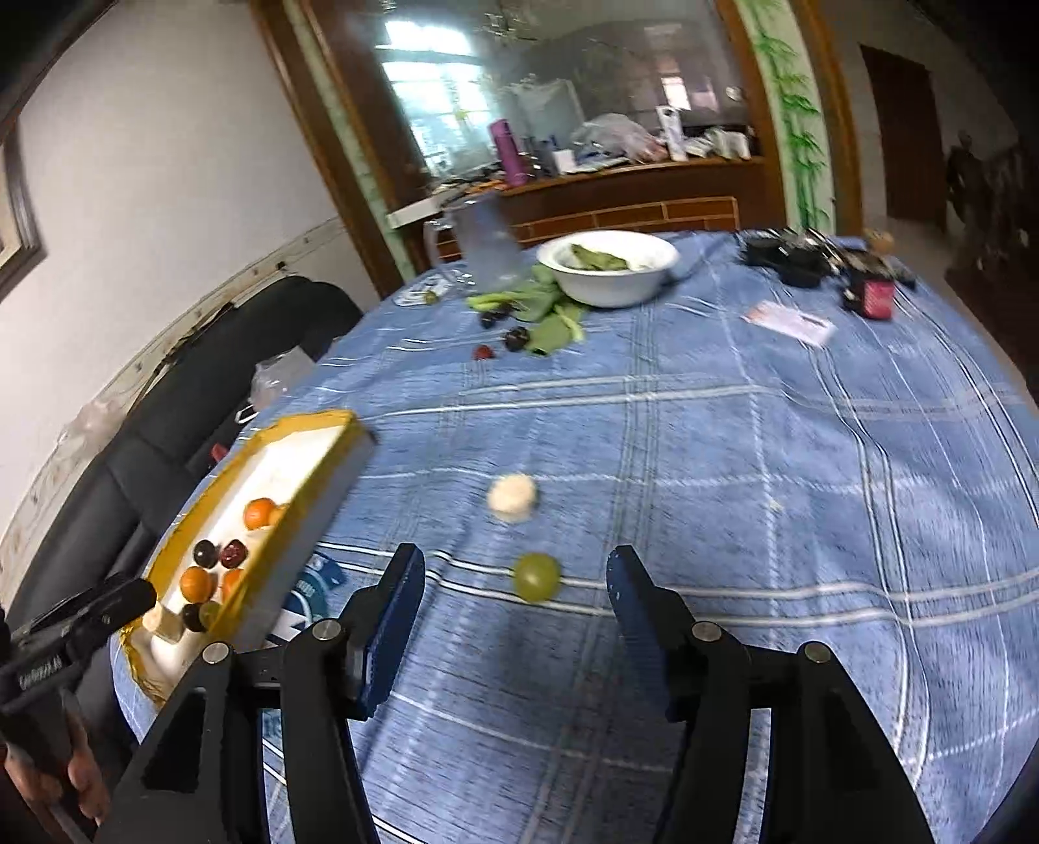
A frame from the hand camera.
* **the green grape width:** 0.025 meters
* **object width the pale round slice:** 0.031 meters
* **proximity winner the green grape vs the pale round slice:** The green grape
